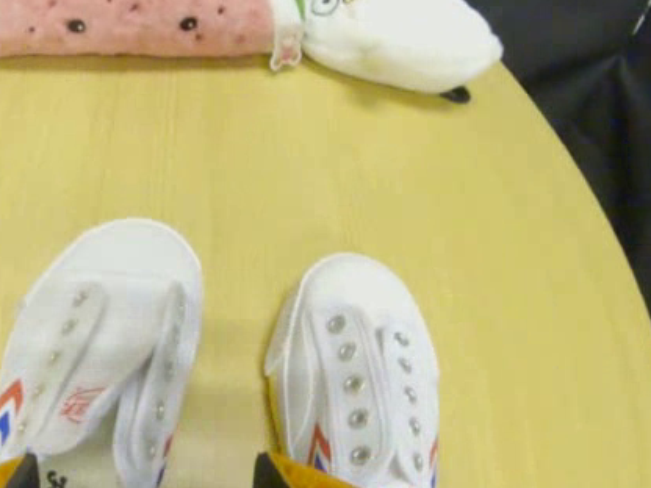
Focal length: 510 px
- range the surface at (271,107) to the surface at (463,32): 19.7 centimeters
- range the surface at (587,194) to the surface at (215,69): 41.3 centimeters
- range the surface at (521,410) to the surface at (294,165): 24.7 centimeters
- the surface at (463,32) range from camera: 40.7 centimeters
- the surface at (294,165) depth estimate: 36.0 centimeters
- measured depth of the surface at (587,194): 49.9 centimeters
- the surface at (271,107) depth (from camera): 40.2 centimeters
- the surface at (215,69) depth from viewpoint: 41.4 centimeters
